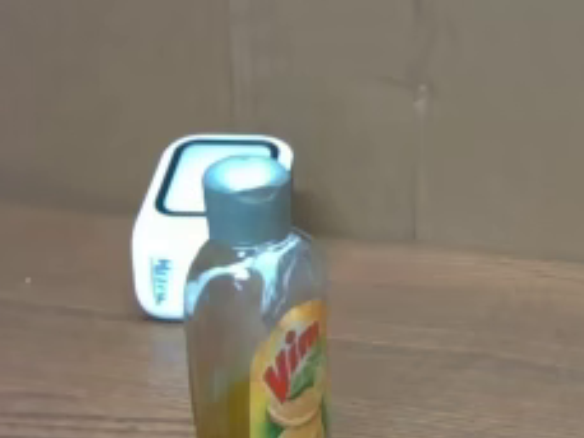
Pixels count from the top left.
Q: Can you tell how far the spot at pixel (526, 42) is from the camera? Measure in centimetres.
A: About 57.2 centimetres.
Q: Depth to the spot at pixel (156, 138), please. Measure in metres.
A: About 0.724 metres.
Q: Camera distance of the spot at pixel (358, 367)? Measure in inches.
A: About 19.1 inches.
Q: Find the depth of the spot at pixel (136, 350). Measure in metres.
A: About 0.525 metres.
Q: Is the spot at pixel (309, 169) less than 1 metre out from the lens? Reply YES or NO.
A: YES.
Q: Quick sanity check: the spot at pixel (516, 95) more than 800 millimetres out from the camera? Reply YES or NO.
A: NO.
